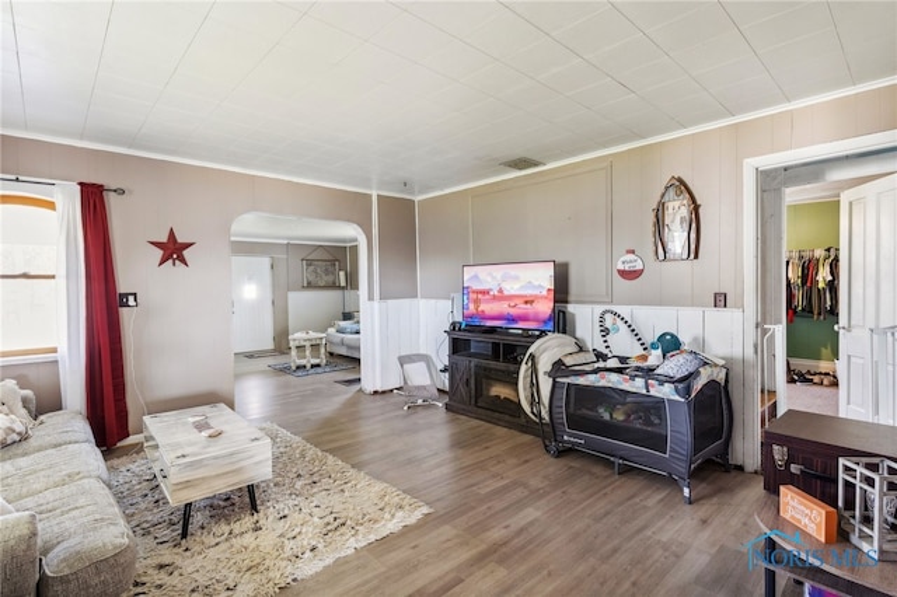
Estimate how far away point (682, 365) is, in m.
2.79
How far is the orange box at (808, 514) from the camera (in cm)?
131.6
